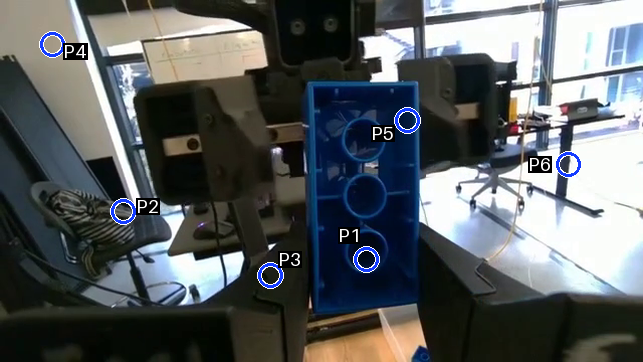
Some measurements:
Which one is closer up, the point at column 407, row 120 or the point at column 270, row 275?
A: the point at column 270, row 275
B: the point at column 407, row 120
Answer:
A
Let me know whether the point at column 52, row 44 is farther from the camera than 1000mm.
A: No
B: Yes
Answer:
B
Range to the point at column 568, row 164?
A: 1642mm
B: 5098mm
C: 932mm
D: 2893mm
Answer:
D
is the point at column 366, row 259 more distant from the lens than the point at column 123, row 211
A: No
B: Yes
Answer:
A
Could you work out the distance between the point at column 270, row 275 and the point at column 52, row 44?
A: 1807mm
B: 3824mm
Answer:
B
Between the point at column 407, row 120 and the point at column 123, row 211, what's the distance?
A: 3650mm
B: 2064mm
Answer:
B
